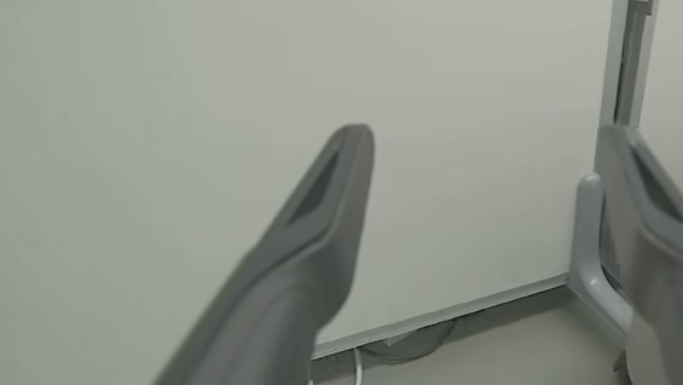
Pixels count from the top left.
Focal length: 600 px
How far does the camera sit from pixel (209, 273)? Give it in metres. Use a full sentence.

From the lens, pixel (209, 273) is about 0.724 m away.

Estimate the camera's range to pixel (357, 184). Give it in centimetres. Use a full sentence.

Measured from the camera, pixel (357, 184) is 9.6 cm away.

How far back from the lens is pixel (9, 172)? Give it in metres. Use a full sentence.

Relative to the camera, pixel (9, 172) sits at a depth of 0.630 m.

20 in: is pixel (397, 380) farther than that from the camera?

yes

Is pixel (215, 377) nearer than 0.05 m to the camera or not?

no

